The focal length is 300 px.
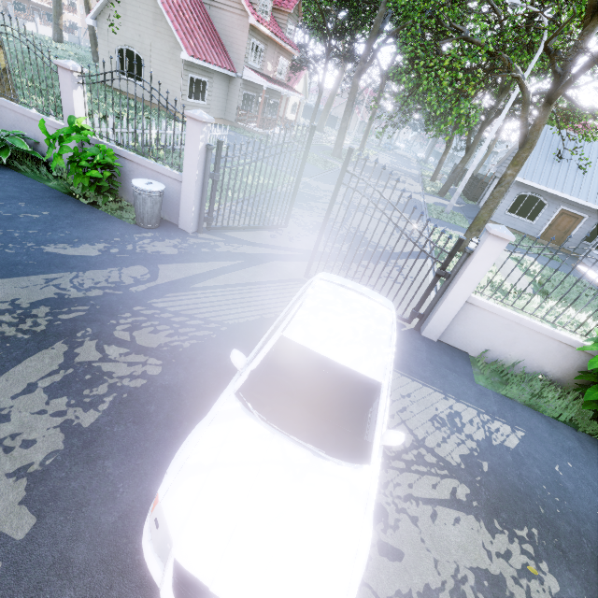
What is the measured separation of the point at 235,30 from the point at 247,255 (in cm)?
2093

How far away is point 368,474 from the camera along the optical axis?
8.64 ft

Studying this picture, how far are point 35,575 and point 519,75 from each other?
15227 millimetres

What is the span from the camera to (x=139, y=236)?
650cm

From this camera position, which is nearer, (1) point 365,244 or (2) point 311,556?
(2) point 311,556

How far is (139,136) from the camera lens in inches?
428

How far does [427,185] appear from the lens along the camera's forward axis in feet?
98.4

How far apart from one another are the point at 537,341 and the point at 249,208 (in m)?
8.50

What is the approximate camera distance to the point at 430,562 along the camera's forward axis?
3051 millimetres

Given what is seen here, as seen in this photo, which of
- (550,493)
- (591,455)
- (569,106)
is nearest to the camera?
(550,493)

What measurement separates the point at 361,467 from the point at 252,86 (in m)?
26.7

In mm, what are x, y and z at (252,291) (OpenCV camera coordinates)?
(-937, -142, 6055)

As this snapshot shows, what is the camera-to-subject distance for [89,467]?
113 inches

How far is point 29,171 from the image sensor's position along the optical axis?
7375 mm

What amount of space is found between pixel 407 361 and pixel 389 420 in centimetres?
161

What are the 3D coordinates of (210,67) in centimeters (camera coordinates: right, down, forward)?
(-540, -1414, 1828)

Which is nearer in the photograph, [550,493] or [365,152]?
[550,493]

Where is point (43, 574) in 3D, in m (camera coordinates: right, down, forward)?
(-1.92, 2.06, 2.24)

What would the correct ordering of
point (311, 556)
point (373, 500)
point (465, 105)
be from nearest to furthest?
point (311, 556) → point (373, 500) → point (465, 105)

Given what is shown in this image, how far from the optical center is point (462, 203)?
25.7 meters

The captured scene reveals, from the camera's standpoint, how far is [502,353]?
6.32 m

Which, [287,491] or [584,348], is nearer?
[287,491]

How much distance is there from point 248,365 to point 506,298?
32.7 feet
